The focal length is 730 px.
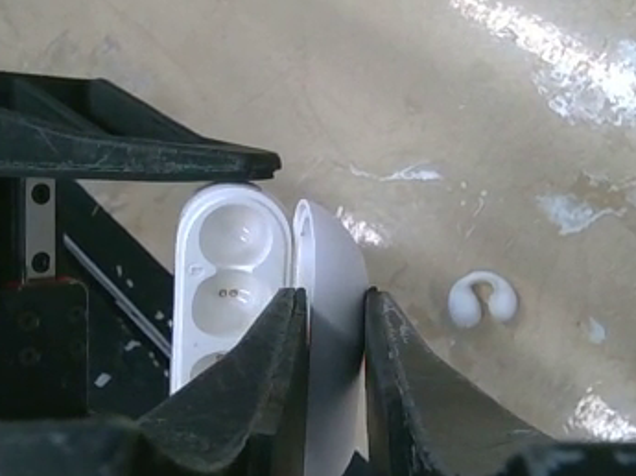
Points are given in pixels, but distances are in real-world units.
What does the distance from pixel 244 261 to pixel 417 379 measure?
65 millimetres

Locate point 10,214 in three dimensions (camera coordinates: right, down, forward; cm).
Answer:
(-8.8, -0.7, 21.0)

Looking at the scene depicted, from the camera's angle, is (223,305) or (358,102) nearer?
(223,305)

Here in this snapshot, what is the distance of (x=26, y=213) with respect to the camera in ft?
0.678

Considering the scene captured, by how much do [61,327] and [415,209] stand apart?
0.165m

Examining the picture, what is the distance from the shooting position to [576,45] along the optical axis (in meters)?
0.289

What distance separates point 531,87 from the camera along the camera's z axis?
0.978 ft

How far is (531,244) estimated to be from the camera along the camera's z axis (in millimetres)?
294

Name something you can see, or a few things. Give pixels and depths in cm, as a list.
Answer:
- C-shaped white earbud (483, 299): 30.3 cm
- raised lid (327, 249): 14.4 cm

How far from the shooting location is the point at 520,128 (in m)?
0.299

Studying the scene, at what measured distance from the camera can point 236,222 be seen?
0.492 feet

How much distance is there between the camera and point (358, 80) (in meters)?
0.342

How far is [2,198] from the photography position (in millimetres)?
209

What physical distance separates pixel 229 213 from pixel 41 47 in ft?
1.232

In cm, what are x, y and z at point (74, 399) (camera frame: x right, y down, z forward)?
(-7.2, 4.8, 21.8)

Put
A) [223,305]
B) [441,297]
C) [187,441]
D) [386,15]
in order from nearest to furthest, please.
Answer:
[187,441], [223,305], [441,297], [386,15]

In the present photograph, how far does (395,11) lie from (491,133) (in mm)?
77

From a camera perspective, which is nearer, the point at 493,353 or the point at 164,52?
the point at 493,353
